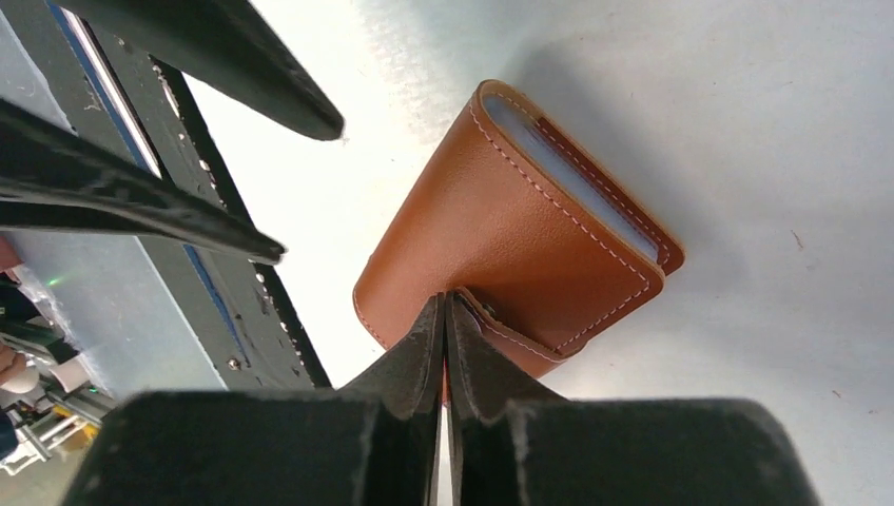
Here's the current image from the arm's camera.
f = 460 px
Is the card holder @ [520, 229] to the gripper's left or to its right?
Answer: The card holder @ [520, 229]? right.
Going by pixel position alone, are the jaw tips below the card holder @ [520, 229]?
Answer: Yes.
